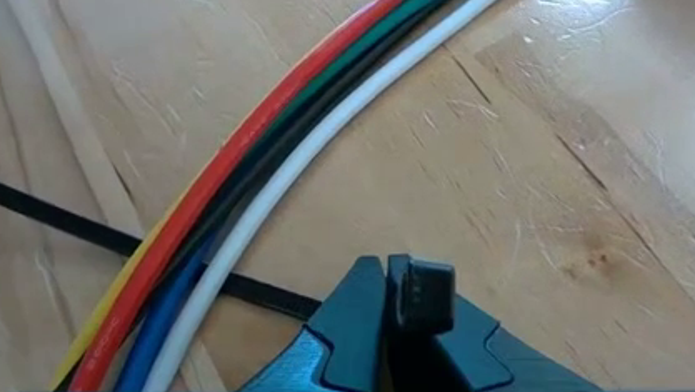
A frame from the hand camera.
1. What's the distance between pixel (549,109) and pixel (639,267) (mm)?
I'd say 42mm.
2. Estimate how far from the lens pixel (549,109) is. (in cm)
13cm from the camera.
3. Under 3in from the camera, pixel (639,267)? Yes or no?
No
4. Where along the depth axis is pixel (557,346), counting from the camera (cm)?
Roughly 10cm from the viewpoint.
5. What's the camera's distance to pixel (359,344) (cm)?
7cm from the camera.
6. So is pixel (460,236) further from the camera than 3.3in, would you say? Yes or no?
Yes
